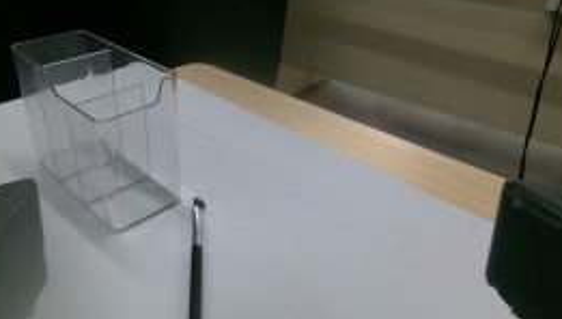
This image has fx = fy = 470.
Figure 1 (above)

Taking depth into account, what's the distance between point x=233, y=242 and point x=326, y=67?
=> about 146.1 centimeters
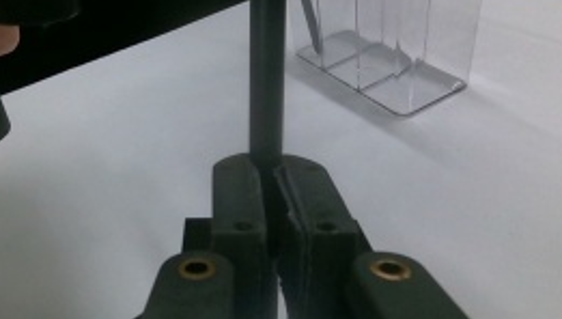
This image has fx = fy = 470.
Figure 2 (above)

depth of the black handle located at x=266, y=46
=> about 7.9 centimeters
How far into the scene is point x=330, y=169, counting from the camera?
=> about 27.9 centimeters
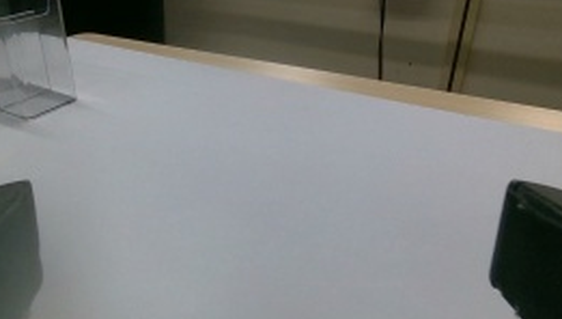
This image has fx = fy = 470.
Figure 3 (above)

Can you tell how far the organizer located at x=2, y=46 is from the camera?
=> about 35.4 centimeters
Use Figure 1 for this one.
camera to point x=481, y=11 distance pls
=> about 134.1 centimeters
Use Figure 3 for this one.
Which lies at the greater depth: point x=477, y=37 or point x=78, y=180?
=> point x=477, y=37
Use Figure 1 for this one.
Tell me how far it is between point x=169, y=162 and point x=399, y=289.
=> about 16.7 centimeters
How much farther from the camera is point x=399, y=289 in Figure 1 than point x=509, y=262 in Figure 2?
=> 6.7 centimeters
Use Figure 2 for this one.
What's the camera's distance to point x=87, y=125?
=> about 35.5 centimeters
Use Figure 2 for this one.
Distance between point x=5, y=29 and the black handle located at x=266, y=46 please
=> about 12.6 centimeters
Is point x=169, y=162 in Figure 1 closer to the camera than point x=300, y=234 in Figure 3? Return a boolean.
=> false
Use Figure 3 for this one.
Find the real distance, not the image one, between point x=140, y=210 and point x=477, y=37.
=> about 138.3 centimeters
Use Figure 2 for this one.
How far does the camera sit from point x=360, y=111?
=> about 32.0 centimeters
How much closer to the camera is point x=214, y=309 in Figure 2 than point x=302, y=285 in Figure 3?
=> 17.4 centimeters
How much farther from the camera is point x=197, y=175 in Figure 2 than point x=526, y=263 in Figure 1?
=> 20.7 centimeters
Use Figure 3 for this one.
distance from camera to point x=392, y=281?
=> about 23.9 centimeters
